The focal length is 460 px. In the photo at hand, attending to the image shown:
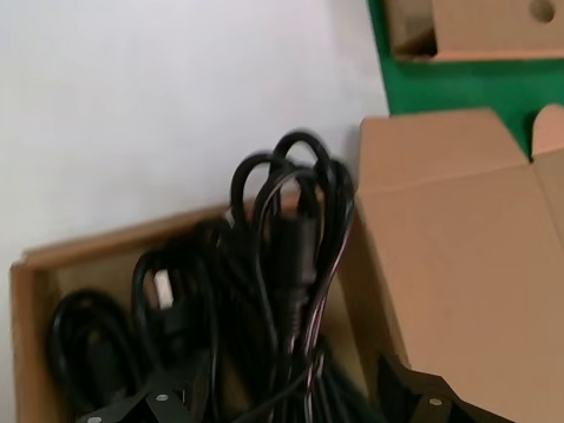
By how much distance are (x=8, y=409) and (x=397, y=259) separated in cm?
23.9

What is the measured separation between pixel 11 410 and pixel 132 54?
9.18 inches

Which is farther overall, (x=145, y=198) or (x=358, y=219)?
(x=145, y=198)

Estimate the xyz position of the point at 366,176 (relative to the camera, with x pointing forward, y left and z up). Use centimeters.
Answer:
(27.5, -5.0, 2.1)

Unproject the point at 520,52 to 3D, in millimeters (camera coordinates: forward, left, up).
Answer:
(310, -162, 108)

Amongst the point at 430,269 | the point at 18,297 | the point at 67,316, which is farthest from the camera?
the point at 430,269

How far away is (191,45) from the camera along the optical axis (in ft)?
1.046

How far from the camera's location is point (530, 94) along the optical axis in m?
0.370

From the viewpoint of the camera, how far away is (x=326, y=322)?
0.299 m

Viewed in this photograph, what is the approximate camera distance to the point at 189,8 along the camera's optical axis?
12.70 inches

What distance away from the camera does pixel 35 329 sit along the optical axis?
24.3 centimetres

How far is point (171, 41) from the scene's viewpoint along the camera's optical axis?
0.317 m

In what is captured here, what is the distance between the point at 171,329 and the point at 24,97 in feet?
0.590

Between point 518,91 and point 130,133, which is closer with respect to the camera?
point 130,133

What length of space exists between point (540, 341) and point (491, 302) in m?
0.052

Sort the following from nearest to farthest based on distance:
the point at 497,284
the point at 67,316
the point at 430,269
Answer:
the point at 67,316 < the point at 430,269 < the point at 497,284

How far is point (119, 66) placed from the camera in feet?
1.007

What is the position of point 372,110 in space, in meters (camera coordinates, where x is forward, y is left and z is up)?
(0.334, -0.065, 0.074)

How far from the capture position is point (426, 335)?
0.269 meters

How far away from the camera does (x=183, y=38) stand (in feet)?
1.045

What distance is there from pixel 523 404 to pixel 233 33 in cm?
31.6

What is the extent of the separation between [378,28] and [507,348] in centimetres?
24.3

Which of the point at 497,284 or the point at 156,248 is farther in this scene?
the point at 497,284
